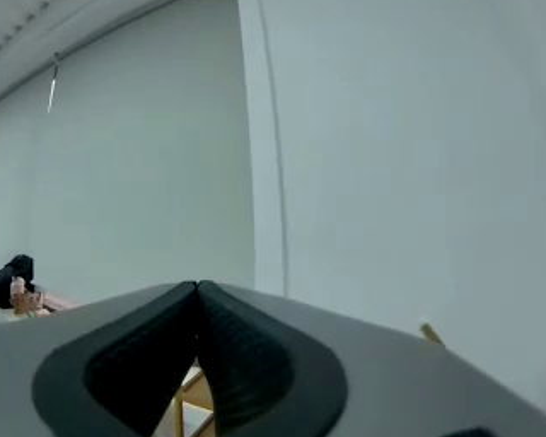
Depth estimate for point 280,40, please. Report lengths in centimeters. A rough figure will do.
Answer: ~84 centimeters
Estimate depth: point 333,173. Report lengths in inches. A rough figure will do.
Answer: ~32 inches
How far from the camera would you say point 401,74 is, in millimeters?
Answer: ~759 millimeters
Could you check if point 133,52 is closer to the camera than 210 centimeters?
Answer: Yep
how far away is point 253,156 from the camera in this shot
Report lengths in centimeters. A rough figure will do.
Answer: ~88 centimeters
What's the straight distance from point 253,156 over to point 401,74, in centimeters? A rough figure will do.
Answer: ~57 centimeters
